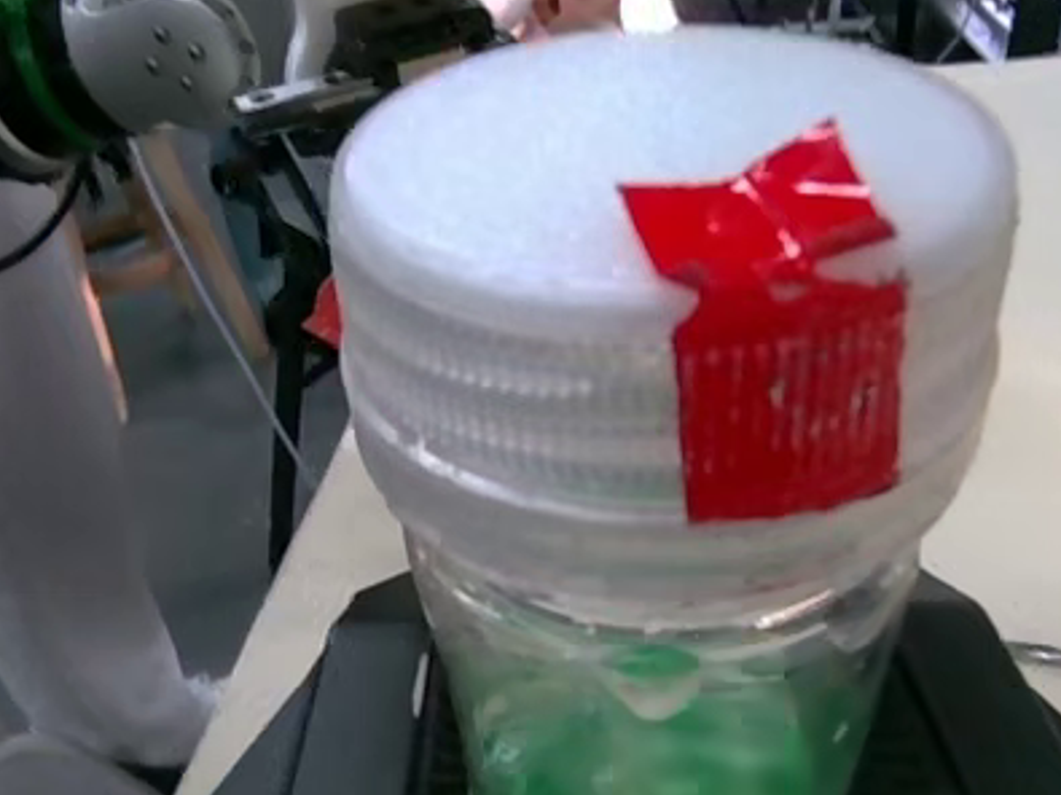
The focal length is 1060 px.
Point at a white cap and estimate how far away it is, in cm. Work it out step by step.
Location: (511, 320)
Edge pixels: (345, 315), (995, 315)
Size in the image = 995 - 345 = 650 px
Real size ~ 3.6 cm
Distance = focal length * real size / size in the image = 1060 * 3.6 / 650 = 5.9 cm
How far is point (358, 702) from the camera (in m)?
0.067
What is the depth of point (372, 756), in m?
0.063
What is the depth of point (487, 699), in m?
0.070
